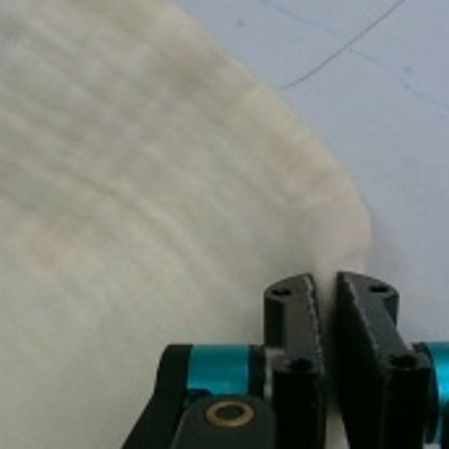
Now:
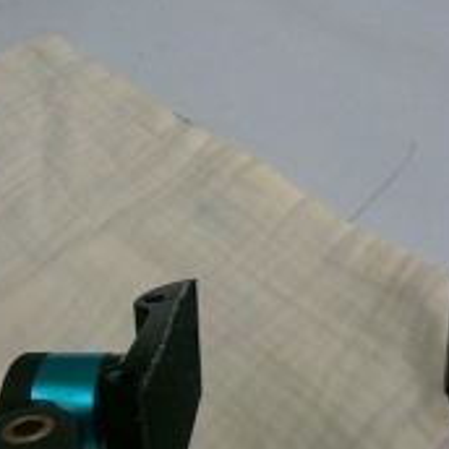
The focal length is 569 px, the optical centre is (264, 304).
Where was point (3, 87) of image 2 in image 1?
out of view
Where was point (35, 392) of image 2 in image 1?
on the gripper
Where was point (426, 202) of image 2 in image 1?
out of view
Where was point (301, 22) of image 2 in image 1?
out of view
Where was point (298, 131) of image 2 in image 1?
out of view
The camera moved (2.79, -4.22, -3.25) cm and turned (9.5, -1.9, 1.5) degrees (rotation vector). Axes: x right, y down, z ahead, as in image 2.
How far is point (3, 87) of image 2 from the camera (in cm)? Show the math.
Match in image 1: out of view, so can't triangulate
Depth by eye ≈ 27.9 cm
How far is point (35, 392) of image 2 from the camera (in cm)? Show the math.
Match in image 1: it moves with the camera, so can't triangulate
Depth by eye ≈ 7.8 cm
